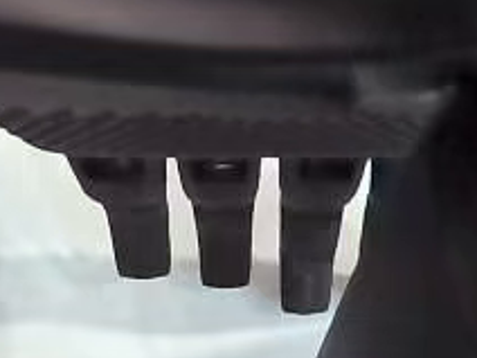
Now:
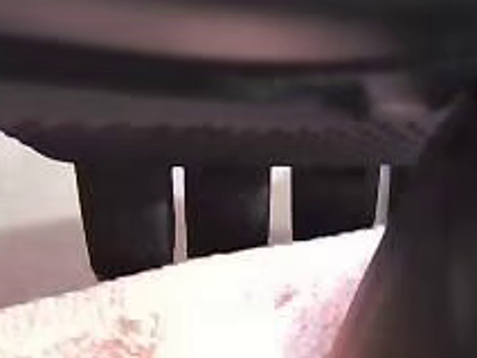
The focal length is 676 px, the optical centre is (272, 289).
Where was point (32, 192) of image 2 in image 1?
moved
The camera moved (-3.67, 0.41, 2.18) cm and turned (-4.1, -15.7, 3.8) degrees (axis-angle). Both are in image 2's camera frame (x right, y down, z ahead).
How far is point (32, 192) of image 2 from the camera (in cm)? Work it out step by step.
Same point in image 1: it moved, so can't triangulate
Estimated depth ~ 4.8 cm
